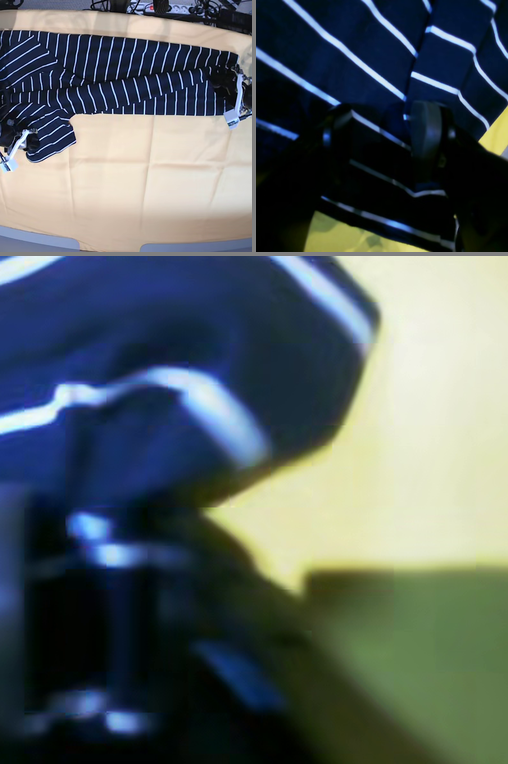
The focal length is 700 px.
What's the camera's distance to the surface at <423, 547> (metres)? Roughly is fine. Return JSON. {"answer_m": 0.12}
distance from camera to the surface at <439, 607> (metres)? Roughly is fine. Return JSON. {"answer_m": 0.12}
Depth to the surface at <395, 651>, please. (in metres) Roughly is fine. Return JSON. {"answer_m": 0.12}
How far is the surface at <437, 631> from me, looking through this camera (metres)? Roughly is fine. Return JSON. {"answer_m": 0.12}
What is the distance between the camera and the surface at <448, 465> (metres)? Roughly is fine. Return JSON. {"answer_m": 0.12}
